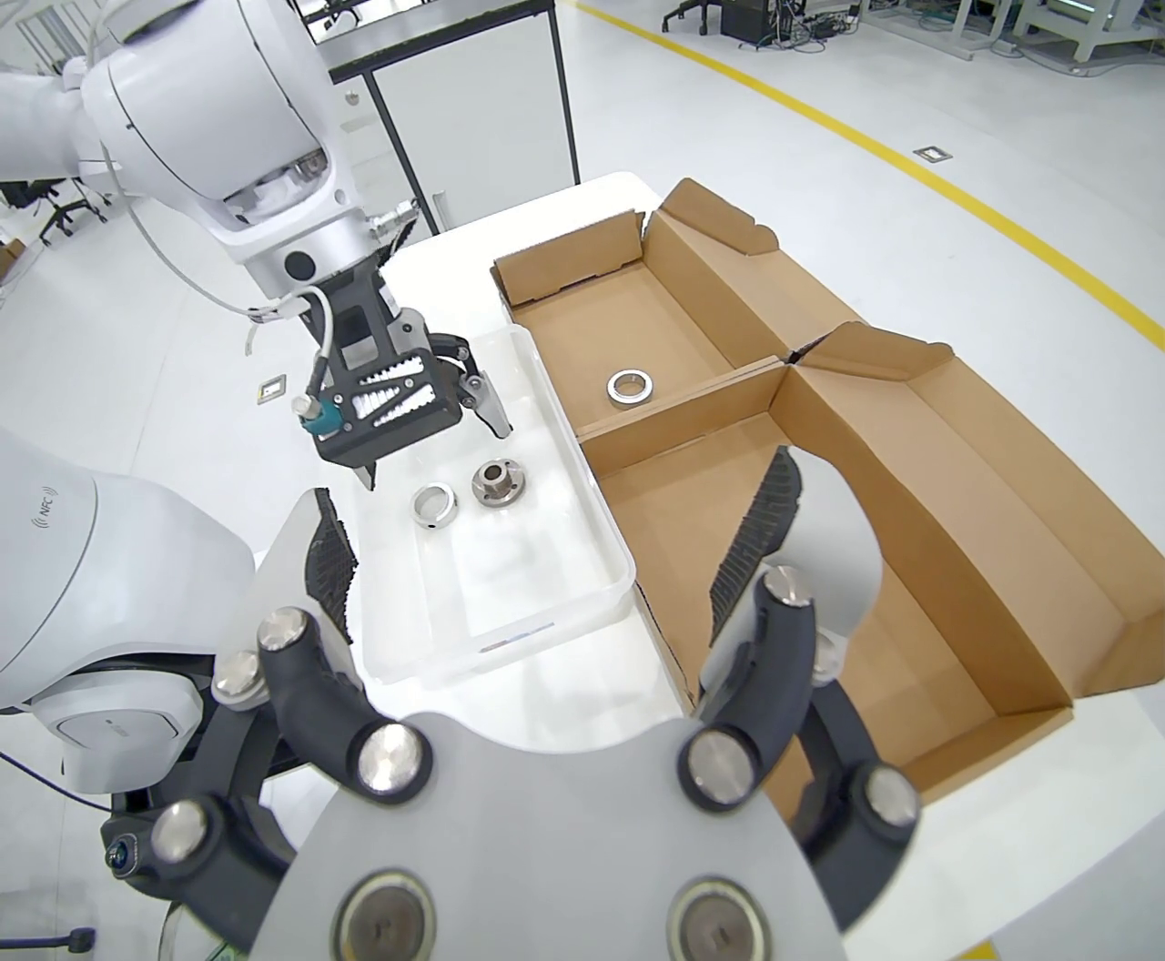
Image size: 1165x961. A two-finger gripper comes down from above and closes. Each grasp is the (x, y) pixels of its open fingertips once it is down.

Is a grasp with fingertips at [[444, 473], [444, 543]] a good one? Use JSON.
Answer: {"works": true}

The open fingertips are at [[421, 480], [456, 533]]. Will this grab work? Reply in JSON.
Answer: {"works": true}

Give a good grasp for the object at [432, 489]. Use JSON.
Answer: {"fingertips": [[417, 480], [454, 538]]}

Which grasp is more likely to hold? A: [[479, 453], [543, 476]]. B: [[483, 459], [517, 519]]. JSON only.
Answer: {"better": "B", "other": "slips"}

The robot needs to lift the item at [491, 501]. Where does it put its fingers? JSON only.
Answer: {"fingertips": [[492, 455], [510, 516]]}

